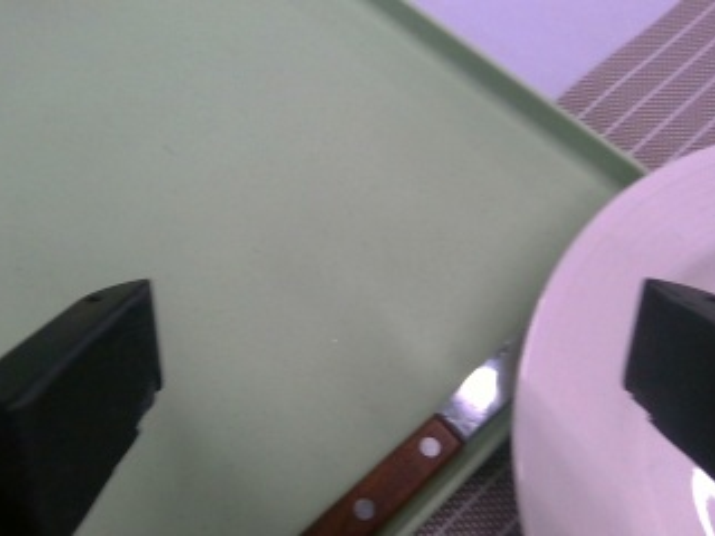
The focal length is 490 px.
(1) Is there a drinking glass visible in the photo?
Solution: No, there is no drinking glass in view.
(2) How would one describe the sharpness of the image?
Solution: The image is somewhat soft and grainy, with limited fine detail.
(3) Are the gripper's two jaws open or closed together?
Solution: The gripper's two jaws are open, with a wide gap between them.
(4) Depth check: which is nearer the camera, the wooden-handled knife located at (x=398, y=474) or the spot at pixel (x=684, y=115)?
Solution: the wooden-handled knife located at (x=398, y=474)
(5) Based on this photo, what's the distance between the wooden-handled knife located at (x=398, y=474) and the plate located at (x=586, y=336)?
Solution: about 2.9 in
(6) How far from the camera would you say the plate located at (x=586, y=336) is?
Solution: about 5.8 in
